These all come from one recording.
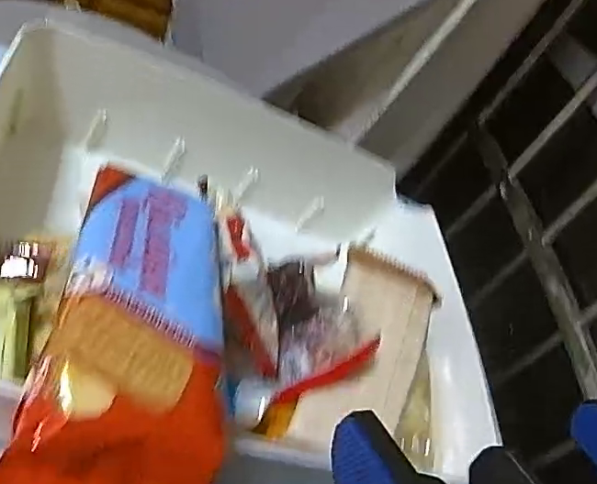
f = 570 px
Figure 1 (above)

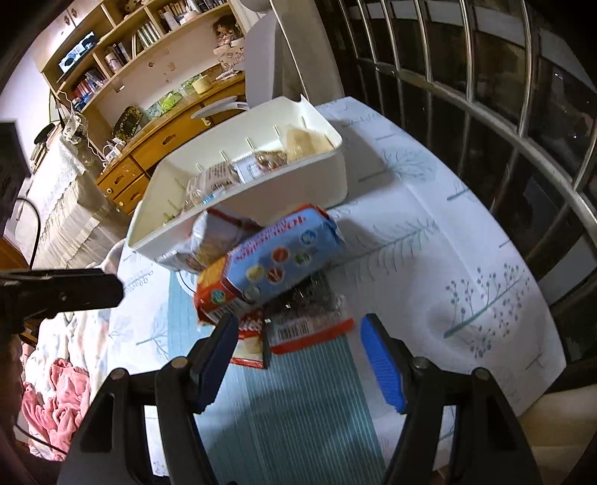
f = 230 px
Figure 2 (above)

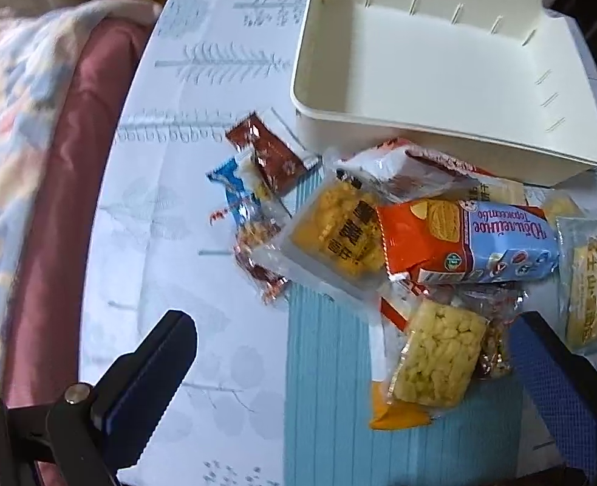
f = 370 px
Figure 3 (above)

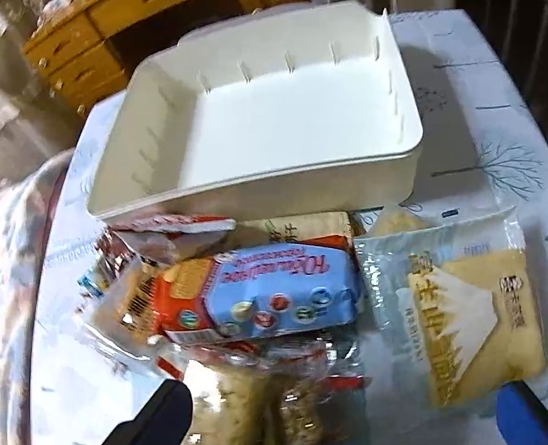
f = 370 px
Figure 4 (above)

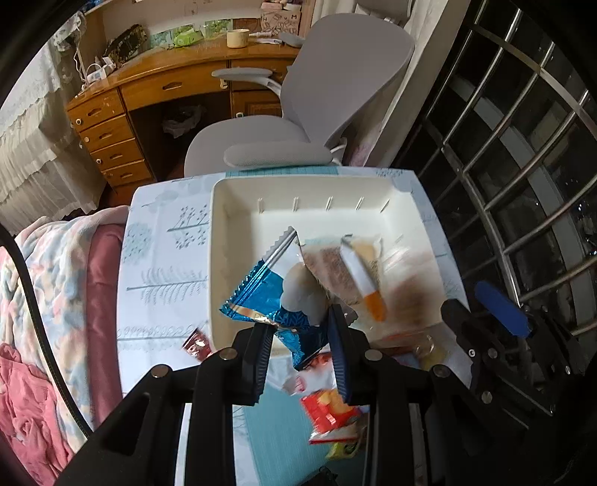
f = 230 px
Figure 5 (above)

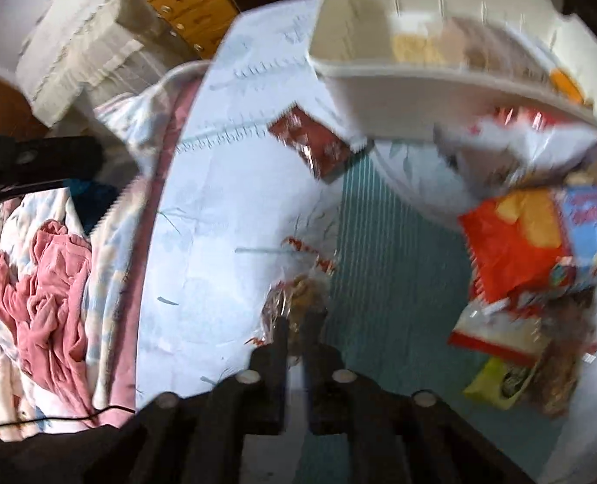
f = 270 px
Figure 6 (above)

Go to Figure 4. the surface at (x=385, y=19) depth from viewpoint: 34 centimetres
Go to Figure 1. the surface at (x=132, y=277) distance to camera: 18 centimetres
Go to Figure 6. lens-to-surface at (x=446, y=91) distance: 12 centimetres
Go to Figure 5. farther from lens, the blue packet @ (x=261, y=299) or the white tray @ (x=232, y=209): the white tray
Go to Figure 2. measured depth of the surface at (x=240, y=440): 18 centimetres
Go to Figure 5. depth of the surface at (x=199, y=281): 34 centimetres
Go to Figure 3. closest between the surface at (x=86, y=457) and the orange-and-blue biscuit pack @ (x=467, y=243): the surface at (x=86, y=457)
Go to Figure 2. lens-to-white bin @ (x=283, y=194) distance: 25 centimetres
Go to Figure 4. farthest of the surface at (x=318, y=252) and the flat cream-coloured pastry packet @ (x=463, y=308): the surface at (x=318, y=252)
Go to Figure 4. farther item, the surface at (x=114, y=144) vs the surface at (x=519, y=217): the surface at (x=114, y=144)
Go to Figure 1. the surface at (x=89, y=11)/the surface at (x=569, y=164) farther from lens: the surface at (x=89, y=11)
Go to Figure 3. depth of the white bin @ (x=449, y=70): 39 centimetres
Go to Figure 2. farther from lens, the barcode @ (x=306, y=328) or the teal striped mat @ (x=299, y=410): the barcode
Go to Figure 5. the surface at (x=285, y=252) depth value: 11 centimetres
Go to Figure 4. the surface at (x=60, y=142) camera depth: 141 centimetres
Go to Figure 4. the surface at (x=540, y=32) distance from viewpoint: 42 centimetres
